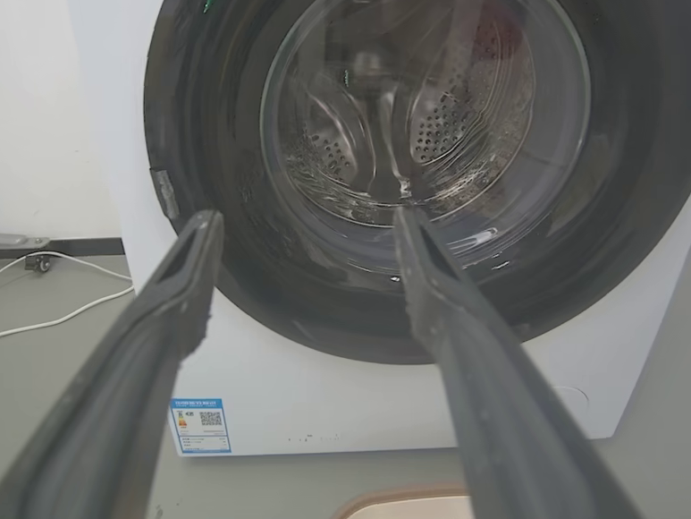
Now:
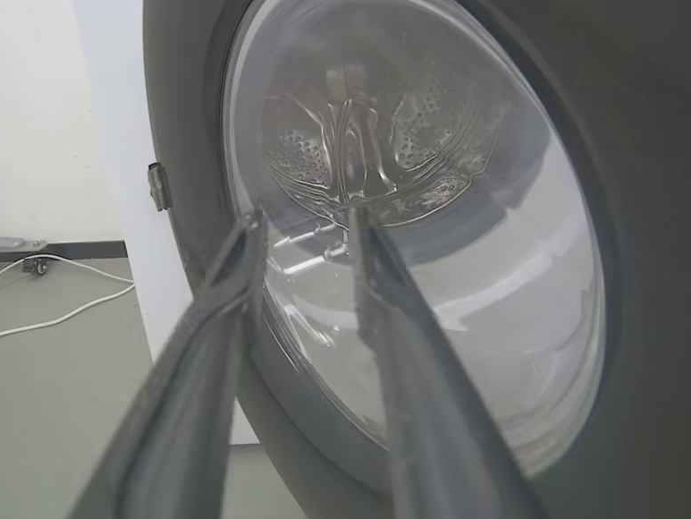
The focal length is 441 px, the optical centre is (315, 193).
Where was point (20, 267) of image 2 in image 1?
[22, 264]
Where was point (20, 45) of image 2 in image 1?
[19, 36]
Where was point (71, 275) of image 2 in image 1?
[74, 272]
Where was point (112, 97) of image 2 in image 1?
[107, 89]
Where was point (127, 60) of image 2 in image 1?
[123, 48]
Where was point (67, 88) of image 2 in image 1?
[68, 80]
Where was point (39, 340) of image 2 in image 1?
[41, 340]
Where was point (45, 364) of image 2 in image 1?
[46, 365]
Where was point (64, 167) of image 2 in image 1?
[66, 162]
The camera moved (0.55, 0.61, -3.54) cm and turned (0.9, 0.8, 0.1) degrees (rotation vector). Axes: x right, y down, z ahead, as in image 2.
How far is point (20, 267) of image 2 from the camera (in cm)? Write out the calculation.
In image 1: (22, 264)
Lens distortion: small
Without the rotation = (22, 264) rotated by (-0.9, -0.8, -0.1) degrees = (12, 272)
Parallax in x = 12 - 20 = -8 px, too small to triangulate
Estimated depth ≈ 114.5 cm
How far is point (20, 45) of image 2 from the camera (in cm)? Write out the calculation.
In image 1: (19, 36)
Lens distortion: small
Without the rotation = (19, 36) rotated by (-0.9, -0.8, -0.1) degrees = (11, 43)
Parallax in x = 11 - 20 = -9 px, too small to triangulate
Estimated depth ≈ 93.7 cm
